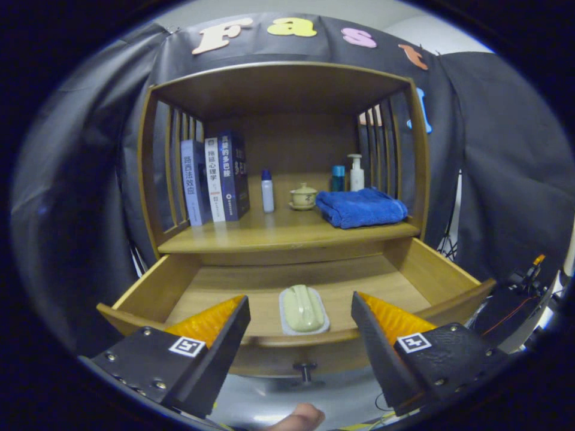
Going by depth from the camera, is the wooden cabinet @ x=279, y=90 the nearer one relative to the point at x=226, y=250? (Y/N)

N.

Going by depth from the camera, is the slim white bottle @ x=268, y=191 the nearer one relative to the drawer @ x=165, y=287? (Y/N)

N.

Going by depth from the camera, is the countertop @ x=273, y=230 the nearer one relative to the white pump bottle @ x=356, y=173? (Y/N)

Y.

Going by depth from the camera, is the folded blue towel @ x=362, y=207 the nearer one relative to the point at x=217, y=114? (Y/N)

Y.

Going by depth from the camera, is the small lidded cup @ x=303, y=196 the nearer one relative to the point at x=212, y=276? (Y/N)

N.

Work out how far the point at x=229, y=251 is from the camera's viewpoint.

Around 31.8 centimetres.

